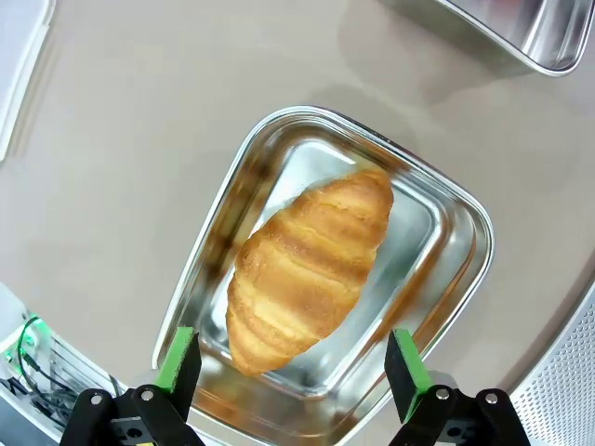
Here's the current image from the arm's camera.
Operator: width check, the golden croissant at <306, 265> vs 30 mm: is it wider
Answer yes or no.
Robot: Yes.
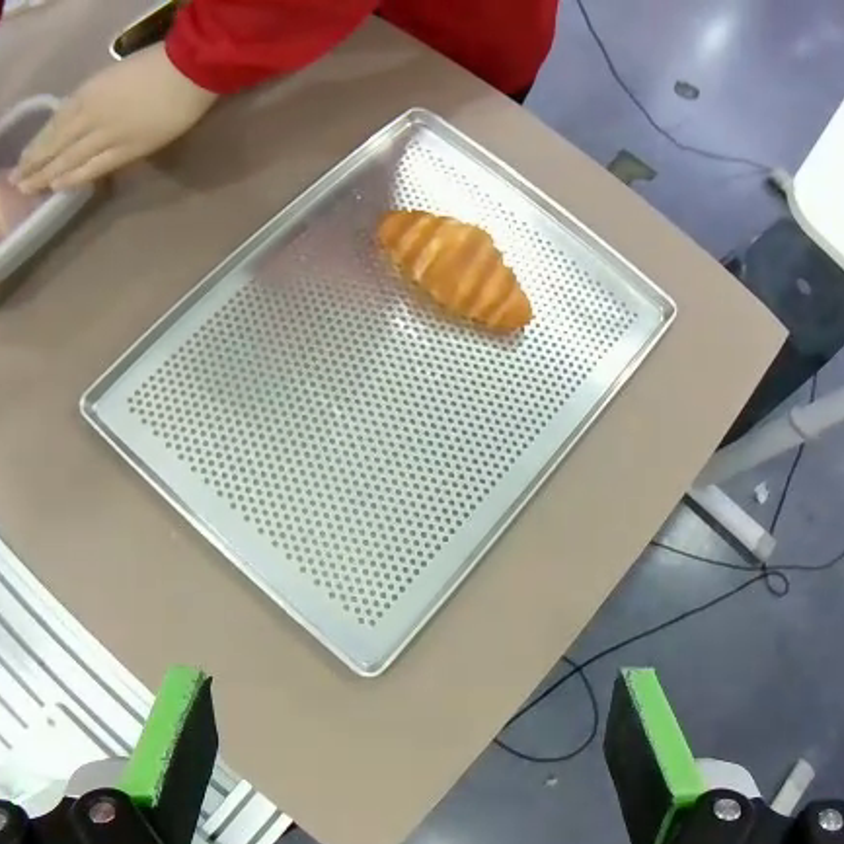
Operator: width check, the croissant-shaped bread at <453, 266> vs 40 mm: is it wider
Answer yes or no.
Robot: Yes.
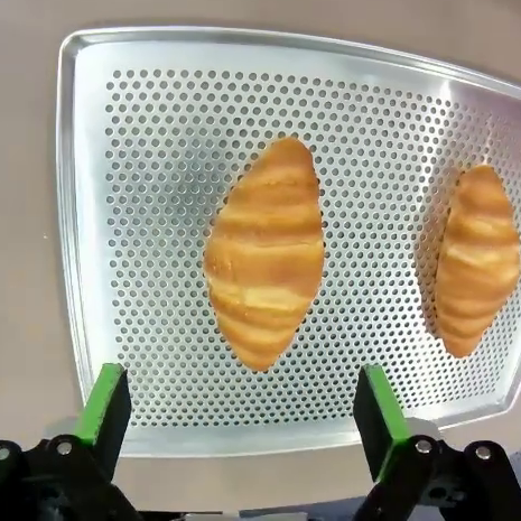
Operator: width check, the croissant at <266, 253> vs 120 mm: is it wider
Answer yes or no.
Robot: No.
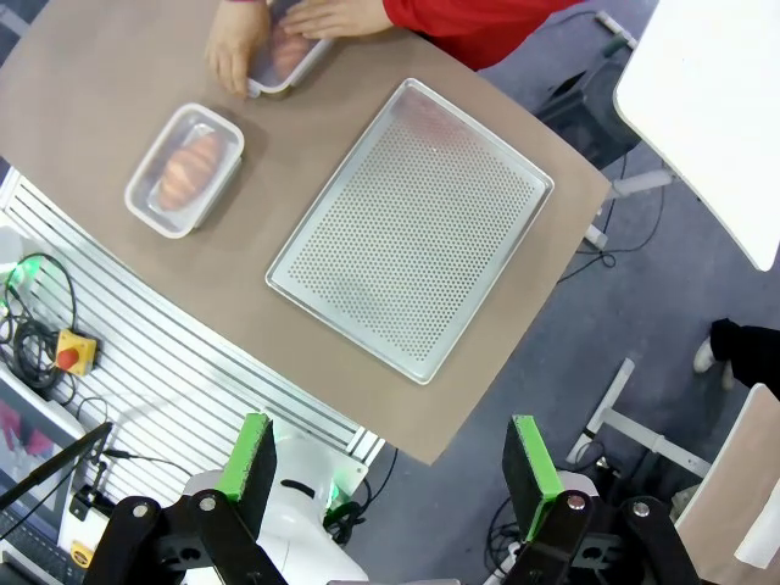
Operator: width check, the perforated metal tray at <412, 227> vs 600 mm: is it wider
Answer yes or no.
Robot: No.
